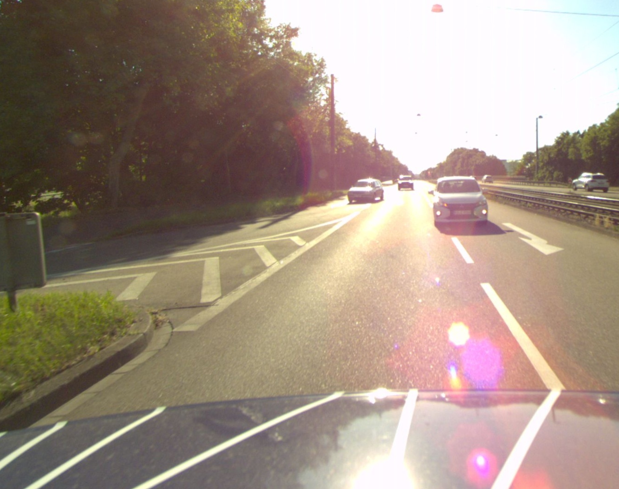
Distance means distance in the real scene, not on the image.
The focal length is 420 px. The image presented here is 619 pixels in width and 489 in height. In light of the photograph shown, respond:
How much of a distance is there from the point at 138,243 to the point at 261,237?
4.00 meters

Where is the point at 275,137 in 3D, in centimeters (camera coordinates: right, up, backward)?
(-239, 818, -3277)

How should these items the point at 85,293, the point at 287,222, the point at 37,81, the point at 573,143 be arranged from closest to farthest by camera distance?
the point at 85,293
the point at 287,222
the point at 37,81
the point at 573,143

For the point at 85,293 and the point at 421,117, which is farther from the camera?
the point at 421,117

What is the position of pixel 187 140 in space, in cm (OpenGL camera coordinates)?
(-722, 653, -2799)

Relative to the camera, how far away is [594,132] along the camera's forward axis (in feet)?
153

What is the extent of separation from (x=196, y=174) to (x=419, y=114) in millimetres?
25030

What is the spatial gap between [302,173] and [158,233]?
3719 centimetres

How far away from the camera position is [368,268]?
7.83 meters

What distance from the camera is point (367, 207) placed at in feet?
74.8

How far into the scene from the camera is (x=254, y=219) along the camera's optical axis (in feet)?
65.2

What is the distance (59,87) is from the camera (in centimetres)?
2129

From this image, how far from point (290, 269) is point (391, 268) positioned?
1924mm

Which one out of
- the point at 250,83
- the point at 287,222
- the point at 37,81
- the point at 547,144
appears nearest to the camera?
the point at 287,222

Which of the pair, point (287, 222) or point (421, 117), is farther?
point (421, 117)

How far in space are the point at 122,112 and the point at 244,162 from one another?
13.9 metres

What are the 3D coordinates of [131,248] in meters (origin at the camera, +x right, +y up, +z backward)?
(-4.74, 0.00, -13.57)

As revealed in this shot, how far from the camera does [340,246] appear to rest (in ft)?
34.6

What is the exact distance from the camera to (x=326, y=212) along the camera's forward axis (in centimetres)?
2137

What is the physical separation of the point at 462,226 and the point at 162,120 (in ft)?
67.4

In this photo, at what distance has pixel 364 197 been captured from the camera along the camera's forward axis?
2621 cm

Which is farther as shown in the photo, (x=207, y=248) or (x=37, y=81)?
(x=37, y=81)

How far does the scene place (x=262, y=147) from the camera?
35.6 meters
